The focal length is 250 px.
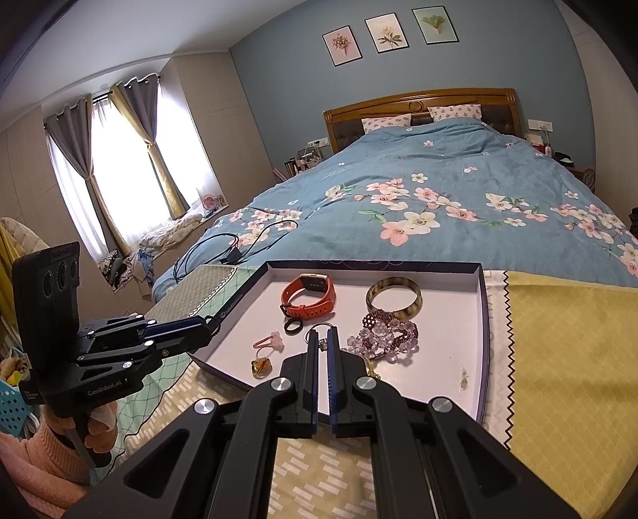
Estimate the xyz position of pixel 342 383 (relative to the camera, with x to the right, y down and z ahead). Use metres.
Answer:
(0.008, 0.037, 0.080)

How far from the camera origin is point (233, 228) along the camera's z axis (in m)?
1.01

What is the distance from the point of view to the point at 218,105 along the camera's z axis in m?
2.04

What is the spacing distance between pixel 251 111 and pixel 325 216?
2.68 m

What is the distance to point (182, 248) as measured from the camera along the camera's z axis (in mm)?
2010

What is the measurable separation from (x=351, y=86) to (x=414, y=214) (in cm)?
205.2

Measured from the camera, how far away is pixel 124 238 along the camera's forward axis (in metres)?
1.81

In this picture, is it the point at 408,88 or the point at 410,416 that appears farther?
the point at 408,88

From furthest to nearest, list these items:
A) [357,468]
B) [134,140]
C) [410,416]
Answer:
1. [134,140]
2. [357,468]
3. [410,416]

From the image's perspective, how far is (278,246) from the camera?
2.072ft

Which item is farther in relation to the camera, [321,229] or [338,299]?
[321,229]

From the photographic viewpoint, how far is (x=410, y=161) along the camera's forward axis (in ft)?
3.10

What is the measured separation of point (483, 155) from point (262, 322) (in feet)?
4.31

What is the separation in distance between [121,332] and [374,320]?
242 millimetres

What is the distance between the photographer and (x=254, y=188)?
2667 mm

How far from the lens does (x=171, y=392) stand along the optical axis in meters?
0.24

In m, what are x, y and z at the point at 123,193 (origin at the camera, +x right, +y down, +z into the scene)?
(-1.936, -0.811, 1.724)

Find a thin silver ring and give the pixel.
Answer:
(316, 330)
